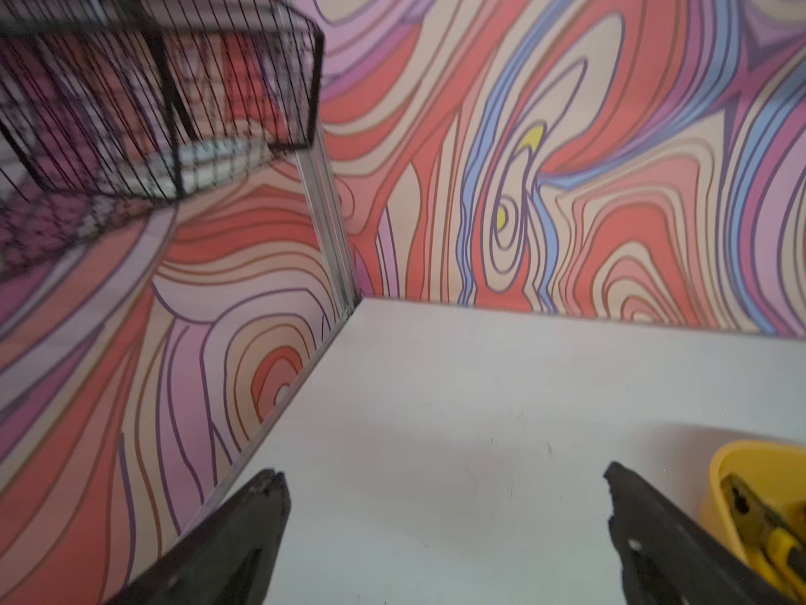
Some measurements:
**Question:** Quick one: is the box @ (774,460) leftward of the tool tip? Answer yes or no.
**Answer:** No

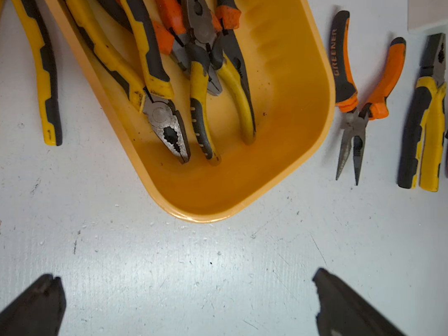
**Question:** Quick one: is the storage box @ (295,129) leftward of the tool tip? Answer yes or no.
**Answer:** No

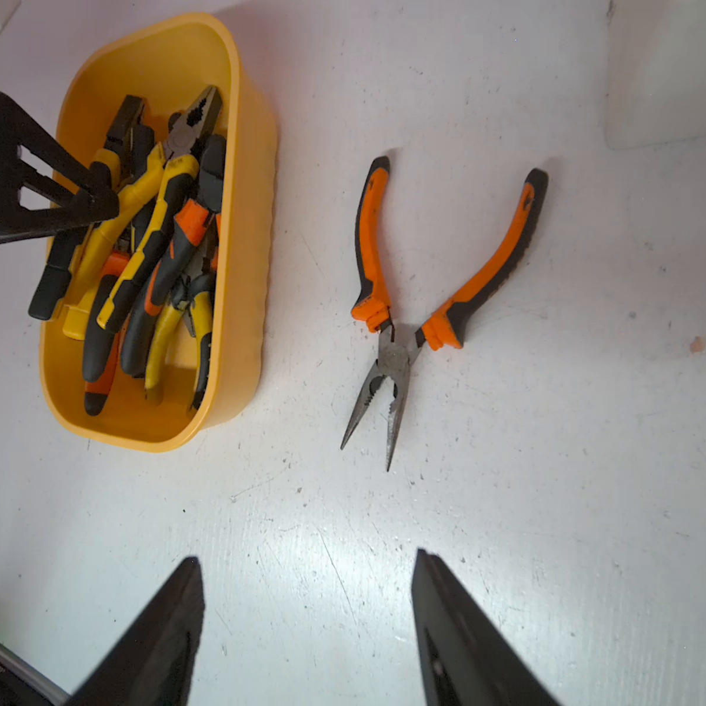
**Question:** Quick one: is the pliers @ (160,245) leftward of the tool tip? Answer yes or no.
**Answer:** Yes

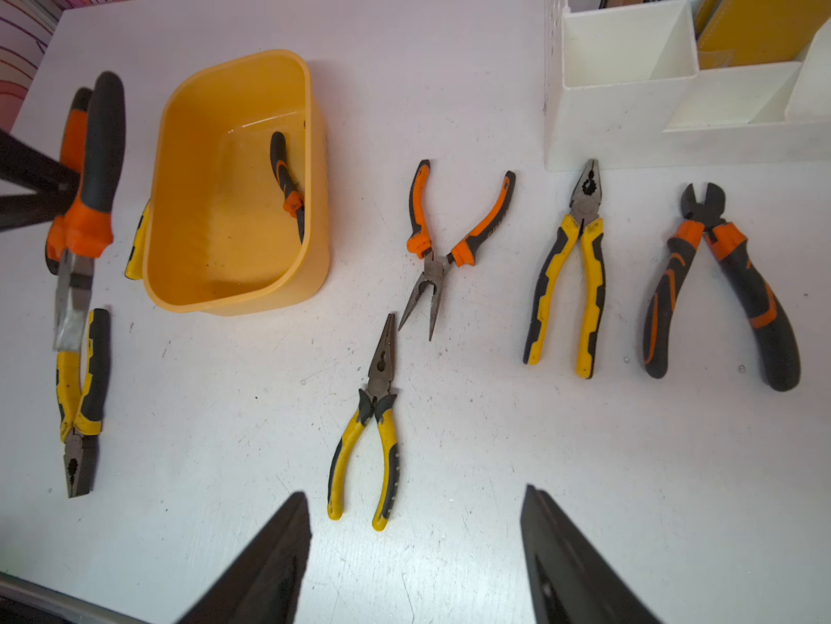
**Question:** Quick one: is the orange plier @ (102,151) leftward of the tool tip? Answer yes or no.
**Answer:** Yes

